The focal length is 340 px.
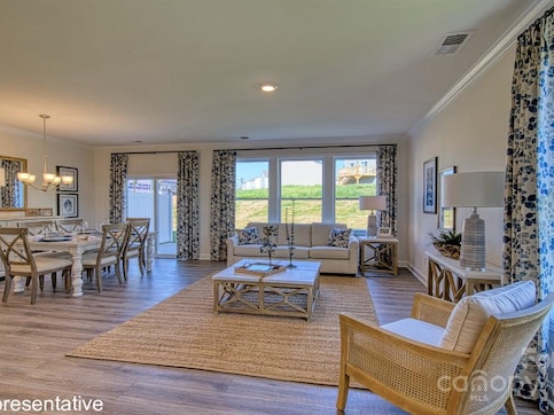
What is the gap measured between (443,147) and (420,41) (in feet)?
6.75

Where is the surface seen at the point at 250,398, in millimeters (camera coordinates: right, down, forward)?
(-170, 1228, 2184)

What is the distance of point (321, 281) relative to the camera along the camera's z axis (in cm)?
538

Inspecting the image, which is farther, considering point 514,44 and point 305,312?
point 305,312

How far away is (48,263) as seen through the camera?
4.39 meters

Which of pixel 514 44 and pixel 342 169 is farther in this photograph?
pixel 342 169

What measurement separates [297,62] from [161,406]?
113 inches

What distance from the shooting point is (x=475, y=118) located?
3.39m

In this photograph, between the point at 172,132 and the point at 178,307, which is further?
the point at 172,132

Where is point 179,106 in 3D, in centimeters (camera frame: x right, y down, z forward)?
(-129, -134, 447)

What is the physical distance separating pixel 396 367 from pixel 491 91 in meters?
2.59

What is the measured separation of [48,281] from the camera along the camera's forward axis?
5.28 metres

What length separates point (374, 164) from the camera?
684 centimetres

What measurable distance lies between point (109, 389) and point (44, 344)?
1.12 metres

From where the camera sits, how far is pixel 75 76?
335 cm

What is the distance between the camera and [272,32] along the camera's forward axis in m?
2.51

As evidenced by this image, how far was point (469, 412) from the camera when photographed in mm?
1575

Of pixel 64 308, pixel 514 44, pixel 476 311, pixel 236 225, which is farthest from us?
pixel 236 225

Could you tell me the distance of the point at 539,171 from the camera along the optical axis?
6.65 ft

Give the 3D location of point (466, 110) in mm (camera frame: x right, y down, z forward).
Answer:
(2012, -1030, 3637)

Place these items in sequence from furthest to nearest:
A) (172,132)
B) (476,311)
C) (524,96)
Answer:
1. (172,132)
2. (524,96)
3. (476,311)

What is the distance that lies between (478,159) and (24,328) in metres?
4.69

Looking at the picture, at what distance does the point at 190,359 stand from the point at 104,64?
2684 millimetres
